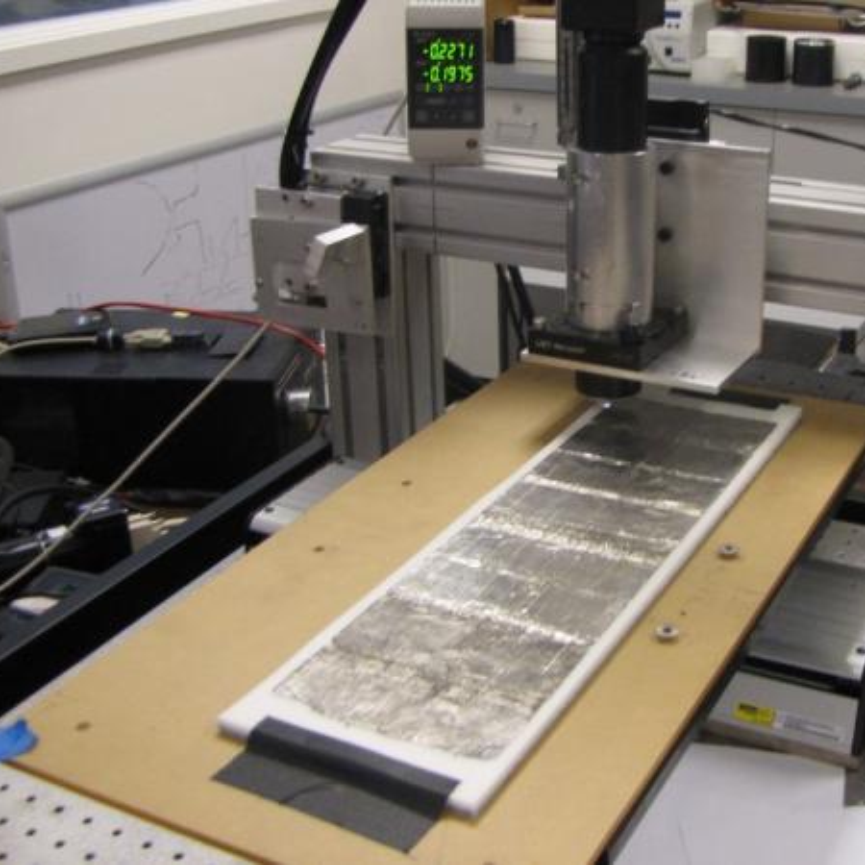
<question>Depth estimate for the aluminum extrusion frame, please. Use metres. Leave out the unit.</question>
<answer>1.73</answer>
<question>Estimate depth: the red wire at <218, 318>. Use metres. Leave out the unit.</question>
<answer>2.30</answer>
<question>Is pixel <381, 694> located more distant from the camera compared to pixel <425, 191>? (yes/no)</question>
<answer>no</answer>
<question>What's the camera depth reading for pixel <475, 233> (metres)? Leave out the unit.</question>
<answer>1.86</answer>
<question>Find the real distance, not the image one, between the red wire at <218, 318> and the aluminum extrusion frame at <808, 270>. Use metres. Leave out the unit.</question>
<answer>0.85</answer>
